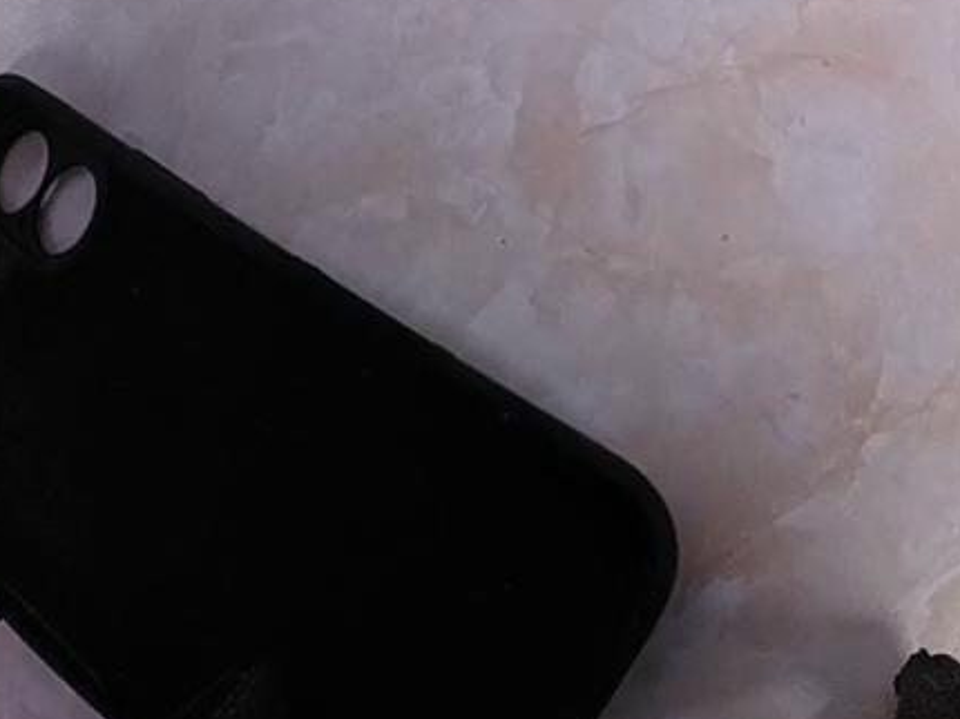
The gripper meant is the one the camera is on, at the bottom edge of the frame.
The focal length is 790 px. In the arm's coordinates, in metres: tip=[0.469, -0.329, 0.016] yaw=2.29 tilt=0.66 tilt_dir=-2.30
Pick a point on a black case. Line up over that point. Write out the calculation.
Black case: at (197, 467)
Where the gripper would land: (589, 709)
Gap right in the image ≈ -0.056 m
Gap up in the image ≈ 0.033 m
Image right, in the arm's axes = (cos(yaw), sin(yaw)) = (cos(2.29), sin(2.29)) = (-0.659, 0.752)
Image up, in the arm's axes = (-sin(yaw), cos(yaw)) = (-0.752, -0.659)
Move = gap right × image right + gap up × image up = -0.056 × (-0.659, 0.752) + 0.033 × (-0.752, -0.659) = (0.012, -0.064) m
Target = tip + move = (0.469, -0.329) + (0.012, -0.064) = (0.481, -0.393) m
Distance to move = √(0.012² + (-0.064)²) = 0.065 m
Lined up to begin with (within 0.02 m)? 0.065 ≥ 0.02, so no
